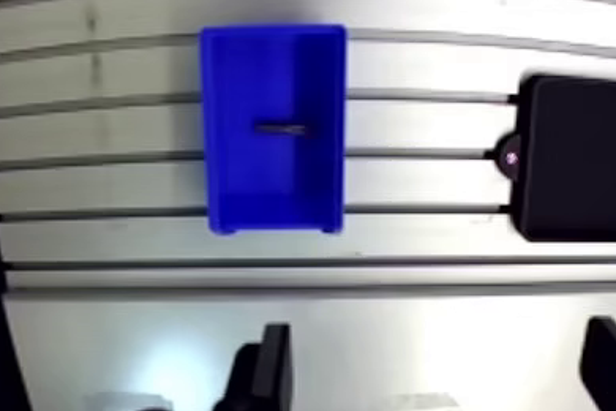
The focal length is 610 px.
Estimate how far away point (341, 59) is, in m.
0.41
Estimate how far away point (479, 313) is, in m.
0.56
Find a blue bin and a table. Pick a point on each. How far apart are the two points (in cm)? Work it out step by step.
Blue bin: at (239, 184), depth ~ 51.0 cm
Table: at (425, 302), depth ~ 55.4 cm
Difference across the image ~ 19.5 cm
Depth difference = 55.4 - 51.0 = 4.4 cm
Straight-line distance = sqrt(difference across the image**2 + depth difference**2) = sqrt(19.5**2 + 4.4**2) = 20.0 cm
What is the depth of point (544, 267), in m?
0.56
